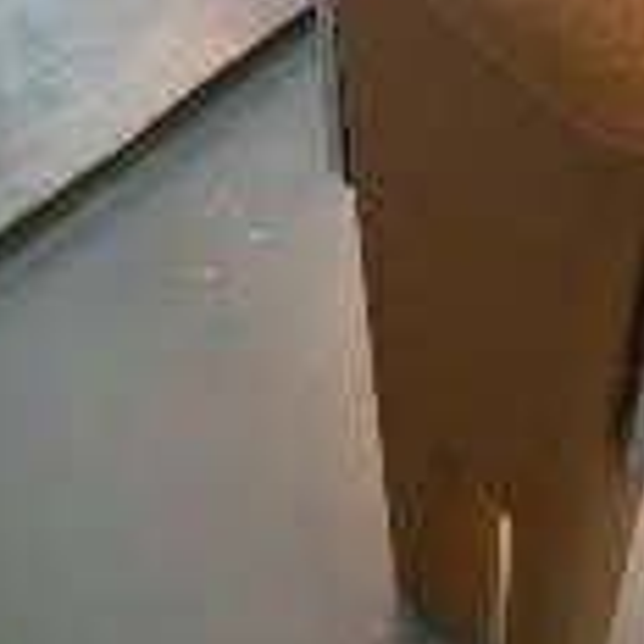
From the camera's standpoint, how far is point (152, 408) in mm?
288

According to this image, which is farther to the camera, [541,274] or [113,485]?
[113,485]

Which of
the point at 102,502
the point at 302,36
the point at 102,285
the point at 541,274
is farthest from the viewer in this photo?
the point at 302,36

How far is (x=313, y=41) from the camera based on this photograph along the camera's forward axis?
373mm

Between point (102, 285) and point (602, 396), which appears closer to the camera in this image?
point (602, 396)

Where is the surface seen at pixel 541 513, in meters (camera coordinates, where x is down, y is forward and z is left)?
(0.026, 0.154, -0.040)

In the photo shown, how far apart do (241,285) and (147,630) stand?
9.9 centimetres

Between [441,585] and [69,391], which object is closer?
[441,585]

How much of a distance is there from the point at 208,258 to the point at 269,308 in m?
0.030

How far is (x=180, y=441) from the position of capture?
279mm

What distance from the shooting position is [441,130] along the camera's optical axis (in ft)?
0.430

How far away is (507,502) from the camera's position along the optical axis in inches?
6.42

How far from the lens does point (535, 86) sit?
0.110 meters

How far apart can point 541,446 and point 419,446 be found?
0.162 feet

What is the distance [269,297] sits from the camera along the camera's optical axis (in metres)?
0.306

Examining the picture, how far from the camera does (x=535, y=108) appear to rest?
0.363 feet

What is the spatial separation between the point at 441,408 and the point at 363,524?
0.091m

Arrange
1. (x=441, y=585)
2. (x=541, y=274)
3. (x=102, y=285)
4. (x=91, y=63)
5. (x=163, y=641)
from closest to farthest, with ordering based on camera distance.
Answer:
1. (x=541, y=274)
2. (x=441, y=585)
3. (x=163, y=641)
4. (x=102, y=285)
5. (x=91, y=63)

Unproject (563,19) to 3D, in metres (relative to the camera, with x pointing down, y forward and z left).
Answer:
(-0.030, 0.115, -0.032)

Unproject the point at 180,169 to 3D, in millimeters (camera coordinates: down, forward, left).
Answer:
(-42, 344, 52)

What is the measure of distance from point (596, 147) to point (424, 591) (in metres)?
0.141

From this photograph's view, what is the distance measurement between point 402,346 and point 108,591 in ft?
0.408

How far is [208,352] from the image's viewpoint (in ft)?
0.973
